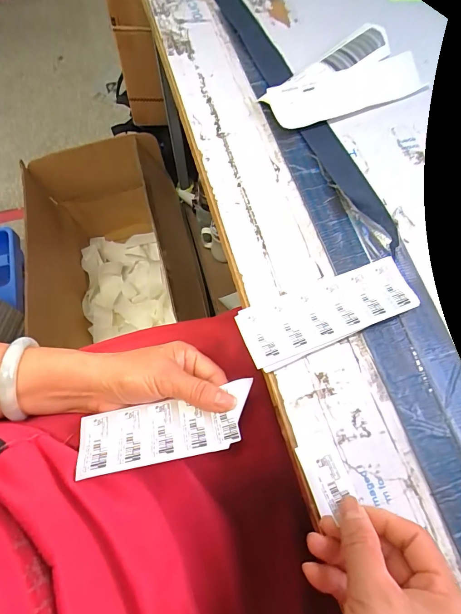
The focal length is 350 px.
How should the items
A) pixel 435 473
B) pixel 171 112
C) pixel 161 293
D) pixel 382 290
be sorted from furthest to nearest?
pixel 161 293 → pixel 171 112 → pixel 382 290 → pixel 435 473

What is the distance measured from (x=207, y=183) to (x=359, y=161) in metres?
0.17

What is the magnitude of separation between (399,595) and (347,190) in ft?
1.09

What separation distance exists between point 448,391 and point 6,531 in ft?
1.11

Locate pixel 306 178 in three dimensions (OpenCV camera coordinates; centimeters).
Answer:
(8.3, -14.0, 37.9)

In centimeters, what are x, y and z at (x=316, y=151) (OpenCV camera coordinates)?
(9.7, -17.6, 39.3)

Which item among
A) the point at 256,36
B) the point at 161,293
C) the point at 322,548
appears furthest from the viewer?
the point at 161,293

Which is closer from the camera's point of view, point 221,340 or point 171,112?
point 221,340

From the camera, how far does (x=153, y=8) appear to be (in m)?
0.48

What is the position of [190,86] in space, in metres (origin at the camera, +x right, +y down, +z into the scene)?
(-0.050, -0.276, 0.434)

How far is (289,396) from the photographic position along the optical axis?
0.29 meters

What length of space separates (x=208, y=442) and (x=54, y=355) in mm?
145

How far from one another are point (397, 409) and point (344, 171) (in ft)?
0.82

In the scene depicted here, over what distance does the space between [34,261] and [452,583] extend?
1043 mm

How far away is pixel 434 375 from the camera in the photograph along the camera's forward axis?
0.981 ft

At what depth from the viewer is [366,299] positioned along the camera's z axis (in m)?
0.31

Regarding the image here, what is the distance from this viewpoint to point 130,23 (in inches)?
29.32

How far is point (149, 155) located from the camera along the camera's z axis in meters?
0.88

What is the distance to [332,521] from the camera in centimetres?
24.0

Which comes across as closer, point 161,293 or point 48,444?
point 48,444

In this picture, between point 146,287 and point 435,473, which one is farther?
point 146,287

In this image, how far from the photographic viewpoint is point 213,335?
392 mm

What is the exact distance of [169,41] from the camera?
46.2 centimetres
